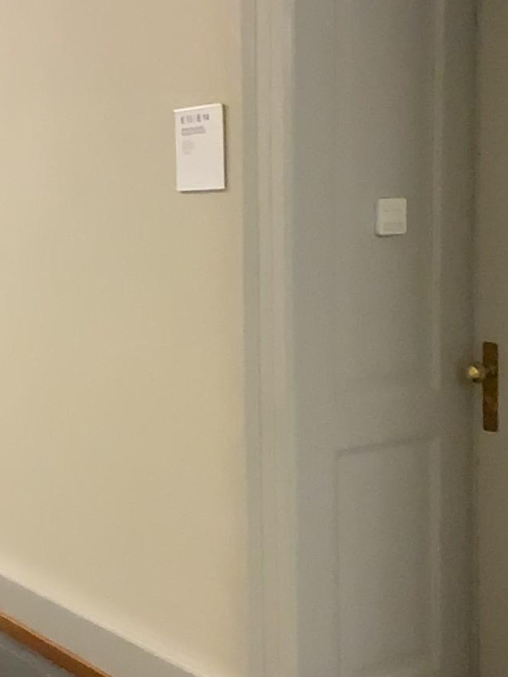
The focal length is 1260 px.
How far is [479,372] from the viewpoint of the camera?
341 cm

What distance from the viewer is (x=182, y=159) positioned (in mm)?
3366

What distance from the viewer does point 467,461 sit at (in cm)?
345

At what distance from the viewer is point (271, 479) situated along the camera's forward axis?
10.3ft

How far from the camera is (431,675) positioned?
347cm

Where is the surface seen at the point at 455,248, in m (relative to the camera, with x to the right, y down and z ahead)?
(0.52, -0.24, 3.37)

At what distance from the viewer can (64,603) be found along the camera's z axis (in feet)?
13.4

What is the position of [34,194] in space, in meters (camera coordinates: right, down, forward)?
(-0.71, -0.47, 4.04)

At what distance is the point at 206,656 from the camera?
137 inches

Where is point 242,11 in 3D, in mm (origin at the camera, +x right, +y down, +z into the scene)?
(-30, -794, 3079)

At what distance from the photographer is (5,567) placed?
4.42 m

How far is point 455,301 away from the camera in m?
3.38
